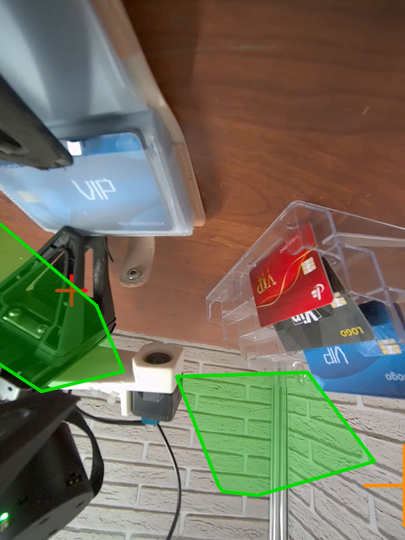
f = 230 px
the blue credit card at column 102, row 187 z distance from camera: 115 millimetres.
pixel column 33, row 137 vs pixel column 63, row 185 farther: Pixel column 63, row 185.
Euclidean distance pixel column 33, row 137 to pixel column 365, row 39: 106 millimetres.
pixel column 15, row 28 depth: 71 millimetres.
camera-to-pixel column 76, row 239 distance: 147 millimetres.
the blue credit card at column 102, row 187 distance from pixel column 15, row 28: 54 millimetres.
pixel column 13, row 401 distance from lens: 82 millimetres.
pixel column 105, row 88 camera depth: 83 millimetres.
